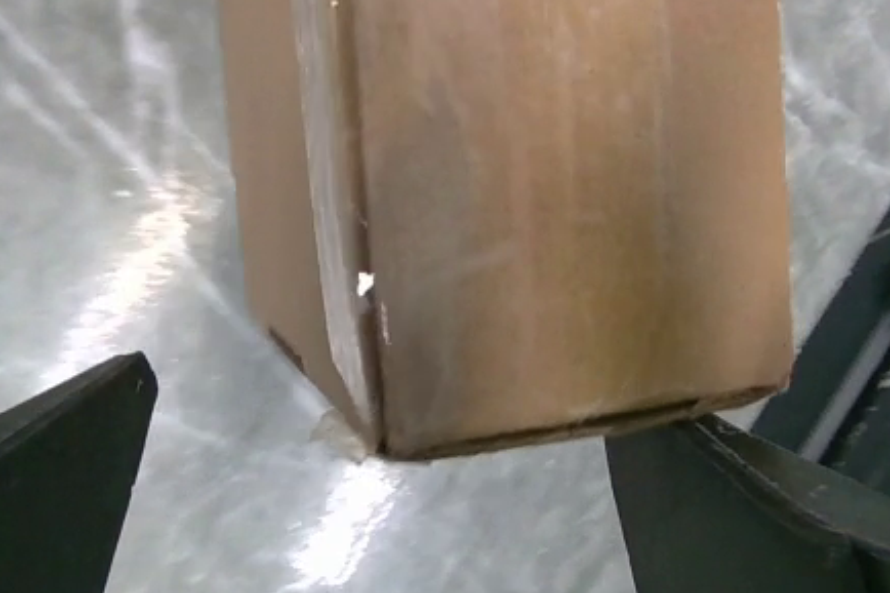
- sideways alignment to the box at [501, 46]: right by 0.02m
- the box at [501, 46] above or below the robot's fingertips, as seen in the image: above
